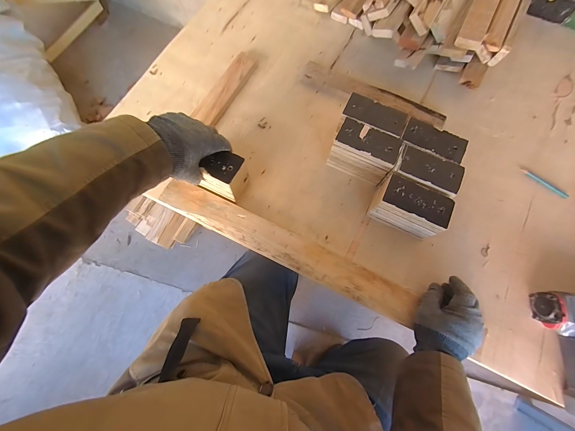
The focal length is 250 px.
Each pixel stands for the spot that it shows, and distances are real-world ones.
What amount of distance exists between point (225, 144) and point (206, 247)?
76.8 cm

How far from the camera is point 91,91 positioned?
1388mm

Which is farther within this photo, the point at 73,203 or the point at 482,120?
the point at 482,120

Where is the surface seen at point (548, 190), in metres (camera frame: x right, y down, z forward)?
(0.555, -0.054, 0.540)

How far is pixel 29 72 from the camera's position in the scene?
103.9 centimetres

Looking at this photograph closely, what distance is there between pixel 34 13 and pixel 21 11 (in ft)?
0.200

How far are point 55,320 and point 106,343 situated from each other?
24.2 centimetres

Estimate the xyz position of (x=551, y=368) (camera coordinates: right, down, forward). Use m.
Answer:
(0.467, 0.271, 0.451)

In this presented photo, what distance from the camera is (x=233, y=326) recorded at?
446 mm

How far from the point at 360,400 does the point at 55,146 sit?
0.608 metres

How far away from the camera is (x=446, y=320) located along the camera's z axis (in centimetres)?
40.0

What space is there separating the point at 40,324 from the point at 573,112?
182.4cm

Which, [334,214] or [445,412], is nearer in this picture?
[445,412]

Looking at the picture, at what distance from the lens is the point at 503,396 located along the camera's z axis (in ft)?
3.082

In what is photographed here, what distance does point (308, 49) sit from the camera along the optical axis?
25.63 inches

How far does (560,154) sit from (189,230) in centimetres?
112.4

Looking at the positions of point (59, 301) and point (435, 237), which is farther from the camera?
point (59, 301)

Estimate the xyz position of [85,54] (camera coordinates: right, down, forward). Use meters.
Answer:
(-1.151, -0.918, 1.440)

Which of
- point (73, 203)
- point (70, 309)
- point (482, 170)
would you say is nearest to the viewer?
point (73, 203)

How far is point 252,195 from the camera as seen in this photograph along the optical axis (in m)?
0.519

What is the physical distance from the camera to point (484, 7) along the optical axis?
55.2cm

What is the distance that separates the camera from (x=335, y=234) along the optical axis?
50.6 centimetres

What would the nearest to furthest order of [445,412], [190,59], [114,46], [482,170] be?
1. [445,412]
2. [482,170]
3. [190,59]
4. [114,46]
